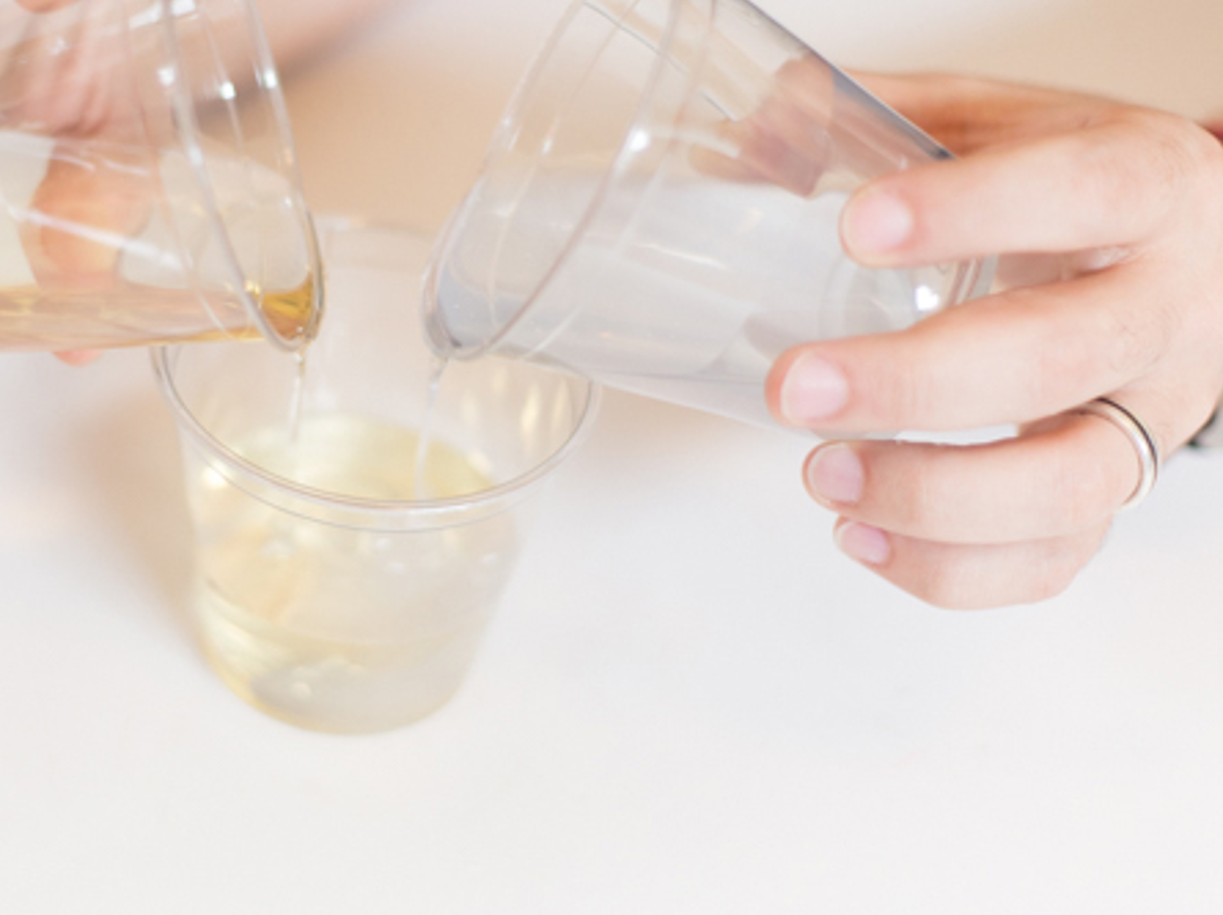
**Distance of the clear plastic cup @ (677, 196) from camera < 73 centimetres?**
yes

